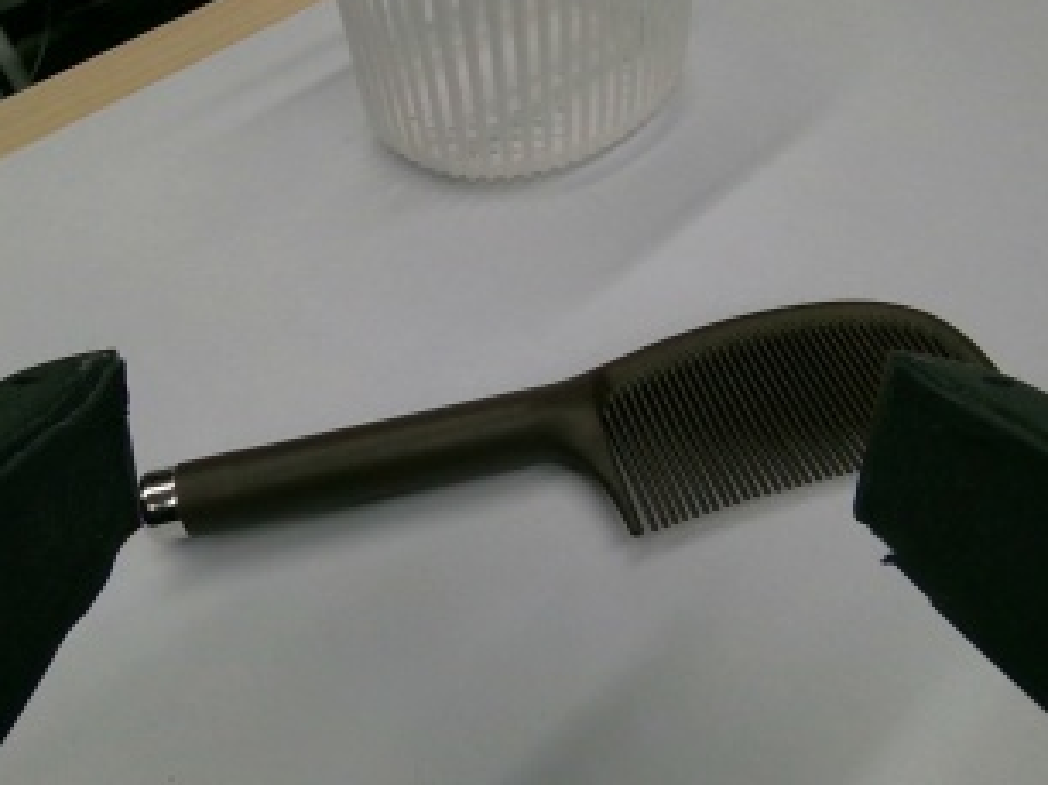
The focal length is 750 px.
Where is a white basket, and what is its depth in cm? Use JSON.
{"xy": [518, 56], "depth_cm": 22.2}
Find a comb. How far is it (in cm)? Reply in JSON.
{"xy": [724, 416], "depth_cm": 18.8}
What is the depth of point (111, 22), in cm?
179.0
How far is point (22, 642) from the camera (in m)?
0.07
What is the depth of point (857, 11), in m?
0.31
